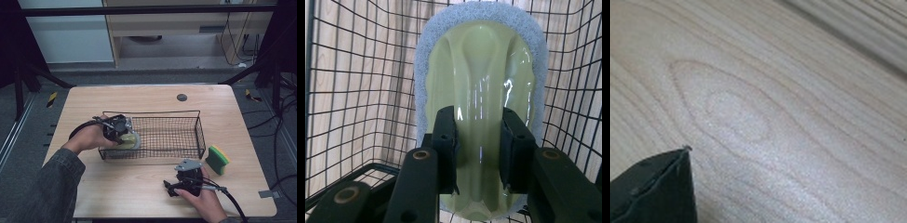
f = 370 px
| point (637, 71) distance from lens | 13cm. |
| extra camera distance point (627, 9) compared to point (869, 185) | 5cm. |
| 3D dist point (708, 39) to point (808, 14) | 4cm. |
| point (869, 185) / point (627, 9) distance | 11cm. |
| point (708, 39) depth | 14cm. |
